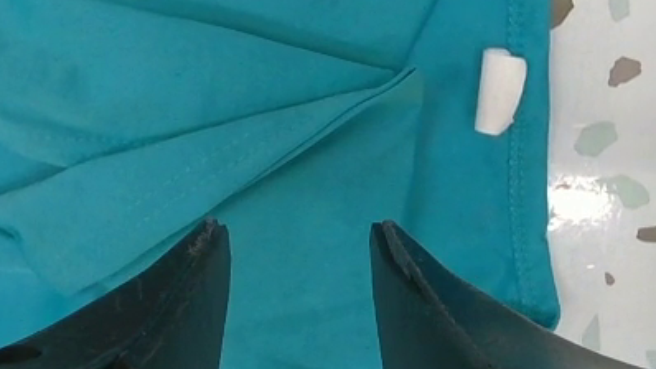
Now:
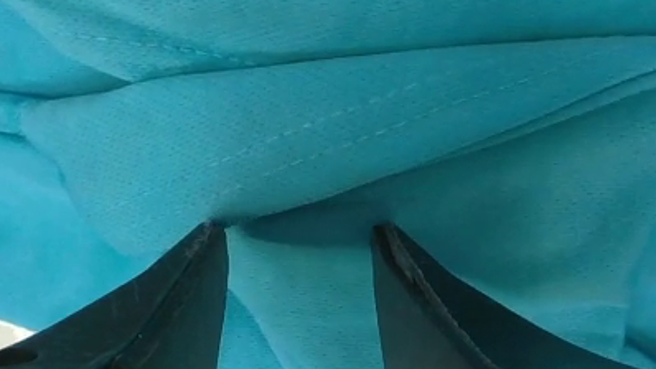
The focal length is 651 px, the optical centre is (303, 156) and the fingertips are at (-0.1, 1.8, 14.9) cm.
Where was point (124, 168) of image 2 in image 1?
[66, 225]
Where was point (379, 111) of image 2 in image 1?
[229, 152]
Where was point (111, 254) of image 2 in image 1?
[56, 300]
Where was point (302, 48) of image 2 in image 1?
[178, 127]
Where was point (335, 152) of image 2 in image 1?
[205, 183]
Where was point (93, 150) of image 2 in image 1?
[44, 216]
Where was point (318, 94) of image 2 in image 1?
[192, 150]
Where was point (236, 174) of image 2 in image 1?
[145, 211]
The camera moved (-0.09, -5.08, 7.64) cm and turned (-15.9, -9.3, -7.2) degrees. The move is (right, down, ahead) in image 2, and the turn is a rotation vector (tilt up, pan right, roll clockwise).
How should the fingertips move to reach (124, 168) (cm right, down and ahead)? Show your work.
Match in image 1: (66, 225)
Lens distortion: small
Corrected for the turn = (66, 225) rotated by (15.9, 9.3, 7.2) degrees = (182, 21)
Shift in y = 21 - 168 = -147 px
Pixels from centre = 21 - 156 = -135 px
Depth = (focal length · move down - pixels from centre · move ahead) / shift = (651 · (-5.08) - (-135) · 7.64) / (-147) = (-3307.08 - (-1031.4)) / (-147) = -2275.68 / (-147) = 15.5 cm
Right of the camera = (x - centre x) · depth / focal length = (124 - 303) · 15.5 / 651 = -4.3 cm
Down from the camera = (y - centre y) · depth / focal length = (168 - 156) · 15.5 / 651 = 0.3 cm
From the fingertips = (right, down, depth) - fingertips = (-4.3, 0.3, 15.5) - (-0.1, 1.8, 14.9) = (-4.2, -1.5, 0.6) cm
Between the fingers? no
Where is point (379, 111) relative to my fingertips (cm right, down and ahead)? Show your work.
Match in image 1: (229, 152)
Lens distortion: small
Corrected for the turn = (229, 152) rotated by (15.9, 9.3, 7.2) degrees = (347, -36)
Shift in y = -36 - 111 = -147 px
Pixels from centre = -36 - 156 = -192 px
Depth = (focal length · move down - pixels from centre · move ahead) / shift = (651 · (-5.08) - (-192) · 7.64) / (-147) = (-3307.08 - (-1466.88)) / (-147) = -1840.2 / (-147) = 12.5 cm
Right of the camera = (x - centre x) · depth / focal length = (379 - 303) · 12.5 / 651 = 1.5 cm
Down from the camera = (y - centre y) · depth / focal length = (111 - 156) · 12.5 / 651 = -0.9 cm
From the fingertips = (right, down, depth) - fingertips = (1.5, -0.9, 12.5) - (-0.1, 1.8, 14.9) = (1.6, -2.7, -2.4) cm
Between the fingers? no
